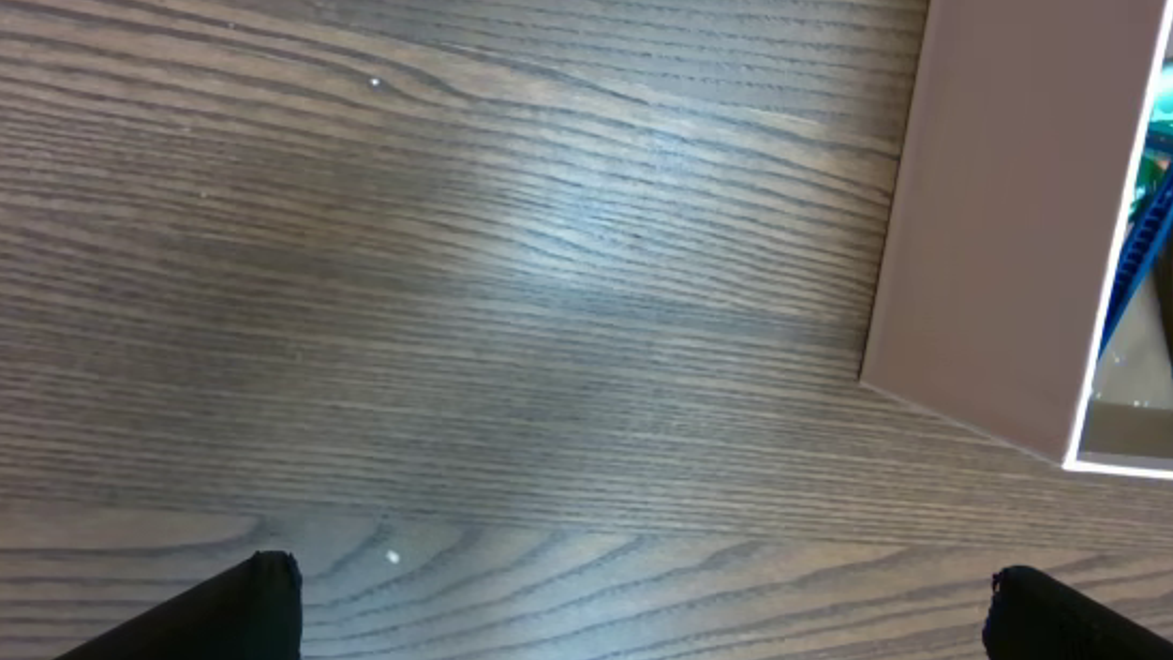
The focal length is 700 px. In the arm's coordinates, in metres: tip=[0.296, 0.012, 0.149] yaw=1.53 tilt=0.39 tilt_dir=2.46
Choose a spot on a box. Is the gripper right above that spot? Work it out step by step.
Box: at (1056, 28)
Spot straight below the gripper: (538, 374)
Gap right in the image ≈ 0.142 m
Gap up in the image ≈ 0.110 m
Image right, in the arm's axes = (cos(yaw), sin(yaw)) = (cos(1.53), sin(1.53)) = (0.041, 0.999)
Image up, in the arm's axes = (-sin(yaw), cos(yaw)) = (-0.999, 0.041)
Move = gap right × image right + gap up × image up = 0.142 × (0.041, 0.999) + 0.110 × (-0.999, 0.041) = (-0.104, 0.146) m
New position = tip + move = (0.296, 0.012) + (-0.104, 0.146) = (0.192, 0.158) m
Length of the move = √((-0.104)² + 0.146²) = 0.179 m
Lined up (within 0.02 m)? 0.179 ≥ 0.02, so no
